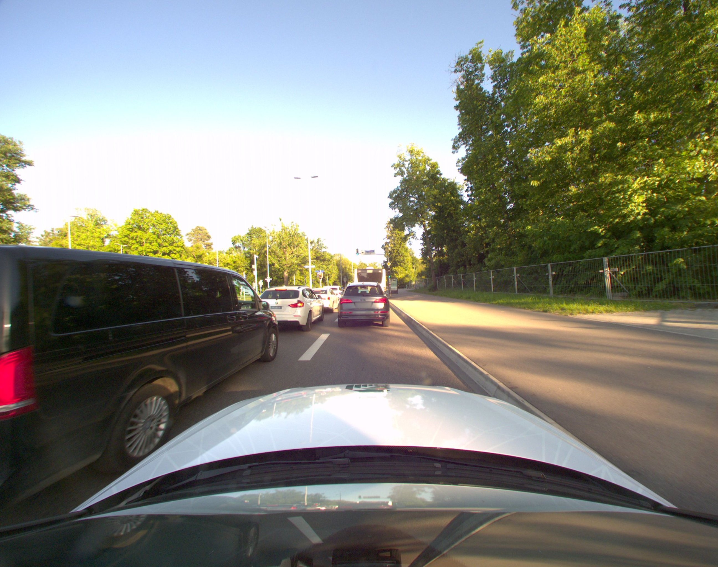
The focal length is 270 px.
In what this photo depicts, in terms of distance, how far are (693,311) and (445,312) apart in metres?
7.39

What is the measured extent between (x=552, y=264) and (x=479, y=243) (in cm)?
1205

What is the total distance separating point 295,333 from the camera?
8.65 meters

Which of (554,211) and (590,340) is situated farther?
(554,211)

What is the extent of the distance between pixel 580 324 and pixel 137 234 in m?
76.8

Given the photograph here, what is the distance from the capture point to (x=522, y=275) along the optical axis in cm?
1985

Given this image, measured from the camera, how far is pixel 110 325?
206 cm

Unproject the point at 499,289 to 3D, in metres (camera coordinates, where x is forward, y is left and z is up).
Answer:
(22.47, -11.36, -0.64)

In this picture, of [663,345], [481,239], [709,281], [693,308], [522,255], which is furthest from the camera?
[481,239]

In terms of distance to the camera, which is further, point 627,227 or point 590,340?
point 627,227

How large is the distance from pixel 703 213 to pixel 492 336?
11.4m

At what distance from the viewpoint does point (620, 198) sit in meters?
11.9

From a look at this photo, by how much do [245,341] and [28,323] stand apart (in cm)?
282

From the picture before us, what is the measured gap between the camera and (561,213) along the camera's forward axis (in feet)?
49.9

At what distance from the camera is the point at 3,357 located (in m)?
1.56

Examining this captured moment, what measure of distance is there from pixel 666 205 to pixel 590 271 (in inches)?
168

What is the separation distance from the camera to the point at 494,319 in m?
9.08

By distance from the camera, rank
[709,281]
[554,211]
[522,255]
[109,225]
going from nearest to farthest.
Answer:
[709,281] → [554,211] → [522,255] → [109,225]

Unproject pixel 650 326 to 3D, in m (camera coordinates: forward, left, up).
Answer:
(6.58, -7.01, -1.07)

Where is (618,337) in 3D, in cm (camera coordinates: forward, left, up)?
(564, -533, -116)

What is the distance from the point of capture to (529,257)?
750 inches

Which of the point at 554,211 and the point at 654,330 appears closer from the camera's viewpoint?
the point at 654,330

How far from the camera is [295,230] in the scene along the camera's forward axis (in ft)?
201
